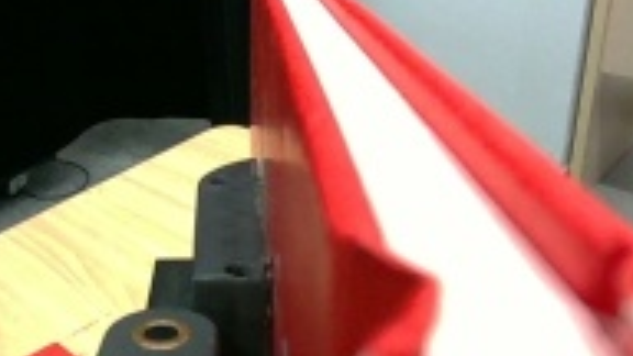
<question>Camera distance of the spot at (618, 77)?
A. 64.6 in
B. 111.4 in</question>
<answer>A</answer>
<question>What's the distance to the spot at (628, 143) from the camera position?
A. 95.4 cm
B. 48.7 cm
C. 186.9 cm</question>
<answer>C</answer>
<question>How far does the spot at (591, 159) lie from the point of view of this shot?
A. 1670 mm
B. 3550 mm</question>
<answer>A</answer>
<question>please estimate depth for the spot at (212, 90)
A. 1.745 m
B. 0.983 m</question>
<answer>A</answer>
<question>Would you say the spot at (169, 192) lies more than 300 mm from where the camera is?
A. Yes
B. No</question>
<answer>A</answer>
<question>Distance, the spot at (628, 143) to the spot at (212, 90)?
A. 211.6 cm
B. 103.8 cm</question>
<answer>B</answer>
